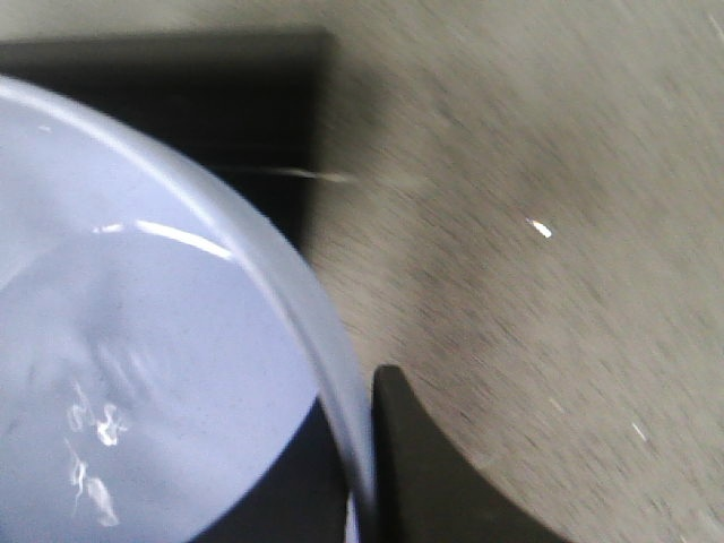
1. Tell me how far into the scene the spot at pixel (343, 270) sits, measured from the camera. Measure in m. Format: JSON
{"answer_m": 0.316}
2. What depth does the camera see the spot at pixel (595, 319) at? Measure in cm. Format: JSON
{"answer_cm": 26.8}
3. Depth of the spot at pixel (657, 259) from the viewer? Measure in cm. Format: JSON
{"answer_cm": 26.5}
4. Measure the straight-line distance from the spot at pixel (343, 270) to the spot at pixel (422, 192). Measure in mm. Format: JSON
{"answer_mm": 63}
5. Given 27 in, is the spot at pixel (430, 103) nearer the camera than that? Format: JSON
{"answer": true}
